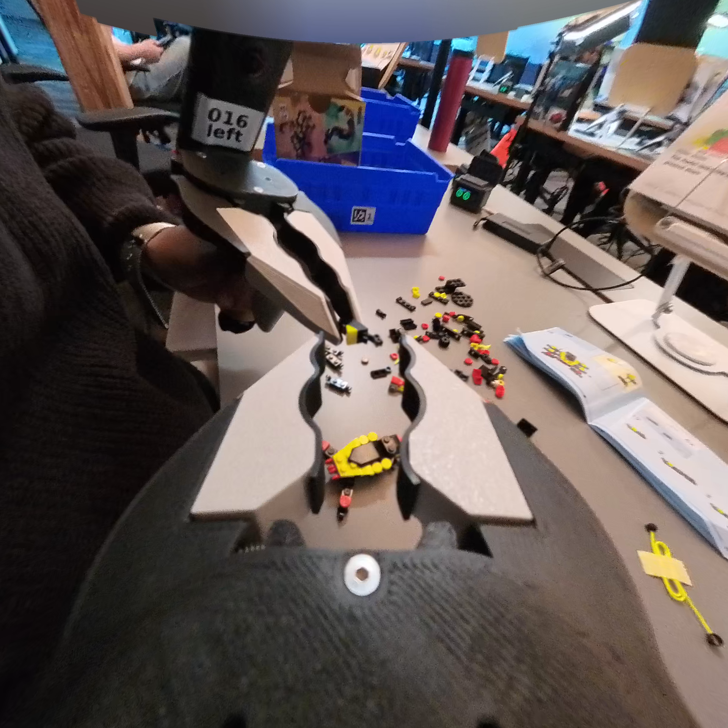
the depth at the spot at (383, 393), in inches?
roughly 12.0 inches
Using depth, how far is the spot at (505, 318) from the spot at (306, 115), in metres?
roughly 0.427 metres
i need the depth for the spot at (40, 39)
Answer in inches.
roughly 130.1 inches
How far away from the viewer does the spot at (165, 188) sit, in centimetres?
roughly 92.1 centimetres
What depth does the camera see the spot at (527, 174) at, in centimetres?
roughly 235.9 centimetres
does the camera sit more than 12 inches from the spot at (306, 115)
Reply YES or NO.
YES
